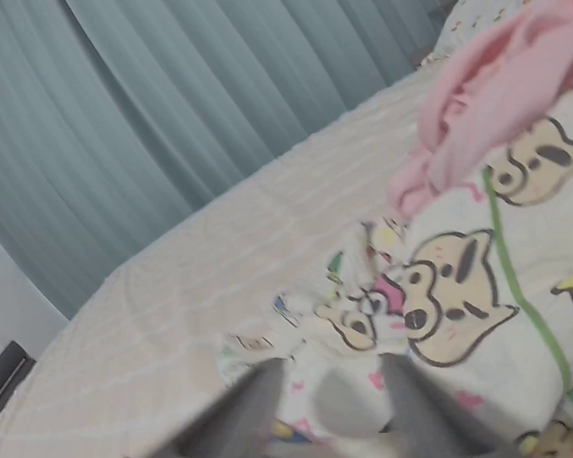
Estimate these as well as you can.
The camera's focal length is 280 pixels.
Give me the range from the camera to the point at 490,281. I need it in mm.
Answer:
75
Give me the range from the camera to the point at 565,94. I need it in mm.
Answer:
70
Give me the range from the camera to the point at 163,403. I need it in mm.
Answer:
227
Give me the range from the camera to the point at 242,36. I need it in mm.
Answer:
1086
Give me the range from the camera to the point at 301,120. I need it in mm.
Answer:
1239
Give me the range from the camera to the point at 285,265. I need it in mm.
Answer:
296
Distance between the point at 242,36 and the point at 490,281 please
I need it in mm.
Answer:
1346
